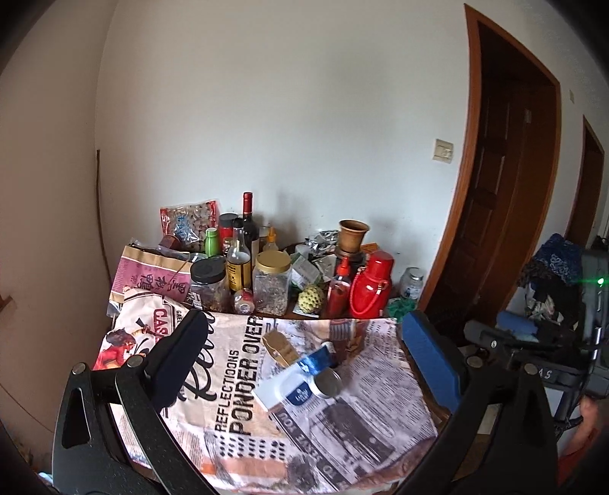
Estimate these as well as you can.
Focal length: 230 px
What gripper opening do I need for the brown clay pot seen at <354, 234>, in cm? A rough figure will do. Around 7 centimeters, I'd say.
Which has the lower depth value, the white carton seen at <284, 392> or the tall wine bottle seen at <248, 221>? The white carton is closest.
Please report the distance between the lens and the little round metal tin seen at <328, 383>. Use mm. It's about 408 millimeters away.
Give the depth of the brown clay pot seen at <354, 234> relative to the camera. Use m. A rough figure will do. The depth is 0.61 meters.
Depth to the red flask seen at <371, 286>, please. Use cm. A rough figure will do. 56 centimeters from the camera.
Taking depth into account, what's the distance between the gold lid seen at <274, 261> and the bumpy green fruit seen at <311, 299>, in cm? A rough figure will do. It's about 15 centimeters.
